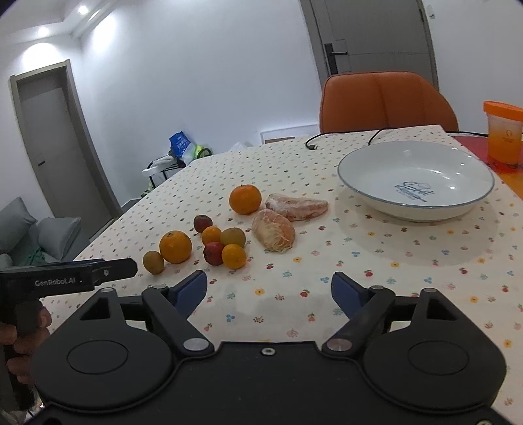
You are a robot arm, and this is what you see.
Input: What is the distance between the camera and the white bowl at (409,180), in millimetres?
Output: 296 millimetres
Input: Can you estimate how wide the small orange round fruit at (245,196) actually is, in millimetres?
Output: 44 millimetres
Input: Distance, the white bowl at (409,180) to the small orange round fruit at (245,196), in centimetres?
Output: 22.7 centimetres
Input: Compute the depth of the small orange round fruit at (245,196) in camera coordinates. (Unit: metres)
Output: 0.319 metres
